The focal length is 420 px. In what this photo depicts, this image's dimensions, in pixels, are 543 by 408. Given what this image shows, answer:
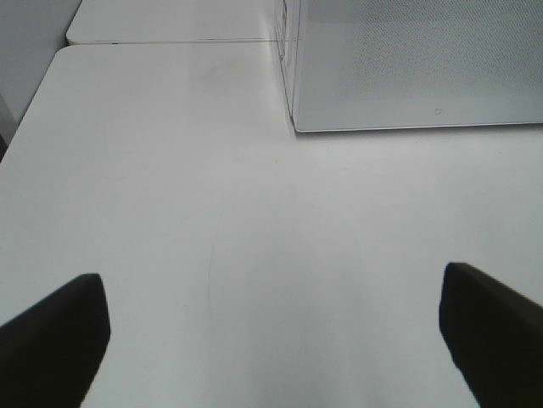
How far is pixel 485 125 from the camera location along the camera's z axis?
1.826ft

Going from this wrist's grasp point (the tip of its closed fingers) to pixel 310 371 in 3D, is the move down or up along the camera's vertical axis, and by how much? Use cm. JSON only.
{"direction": "down", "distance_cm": 12.0}

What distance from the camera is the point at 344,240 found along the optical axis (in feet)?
1.42

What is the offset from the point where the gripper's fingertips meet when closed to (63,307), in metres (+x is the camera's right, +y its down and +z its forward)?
(-0.048, -0.004, -0.023)

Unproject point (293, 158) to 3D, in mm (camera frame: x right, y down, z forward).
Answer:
(29, -33, 516)

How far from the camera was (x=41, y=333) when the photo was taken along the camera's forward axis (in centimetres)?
8.9

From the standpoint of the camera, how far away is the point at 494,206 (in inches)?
18.36

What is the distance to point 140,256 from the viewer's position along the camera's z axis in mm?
419

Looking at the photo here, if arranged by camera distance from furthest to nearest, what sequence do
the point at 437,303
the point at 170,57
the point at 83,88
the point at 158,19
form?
the point at 158,19, the point at 170,57, the point at 83,88, the point at 437,303

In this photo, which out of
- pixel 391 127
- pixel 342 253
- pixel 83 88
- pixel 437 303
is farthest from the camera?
pixel 83 88

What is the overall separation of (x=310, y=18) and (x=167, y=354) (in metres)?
0.34

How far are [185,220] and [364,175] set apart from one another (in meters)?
0.21

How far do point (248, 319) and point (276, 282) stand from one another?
45 mm

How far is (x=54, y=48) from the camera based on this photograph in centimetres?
66.0

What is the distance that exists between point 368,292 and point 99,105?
0.43m

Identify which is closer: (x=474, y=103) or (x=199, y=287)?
(x=199, y=287)

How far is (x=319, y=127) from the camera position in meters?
0.52

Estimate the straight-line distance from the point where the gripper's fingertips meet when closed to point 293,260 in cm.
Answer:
30.1

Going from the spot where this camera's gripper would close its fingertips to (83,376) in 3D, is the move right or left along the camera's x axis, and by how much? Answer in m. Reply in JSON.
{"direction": "left", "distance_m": 0.047}

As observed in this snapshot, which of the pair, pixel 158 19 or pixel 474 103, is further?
pixel 158 19

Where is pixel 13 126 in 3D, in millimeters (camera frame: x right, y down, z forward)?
(-336, -78, 554)

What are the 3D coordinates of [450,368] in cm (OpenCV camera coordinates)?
(15.0, 15.1, 35.0)

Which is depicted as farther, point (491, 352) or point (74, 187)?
point (74, 187)

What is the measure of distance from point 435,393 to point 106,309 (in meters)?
0.31

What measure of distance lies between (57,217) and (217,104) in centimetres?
25.1

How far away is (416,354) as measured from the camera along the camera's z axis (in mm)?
358

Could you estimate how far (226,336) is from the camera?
365mm
